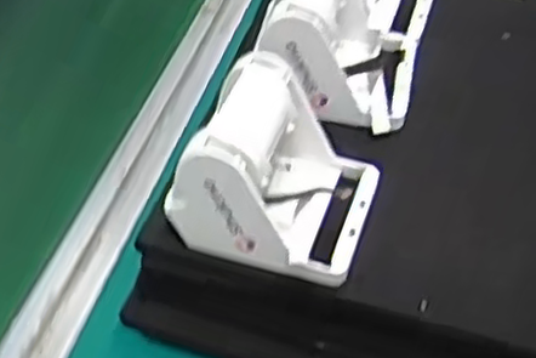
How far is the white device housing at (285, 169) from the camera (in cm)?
47.2
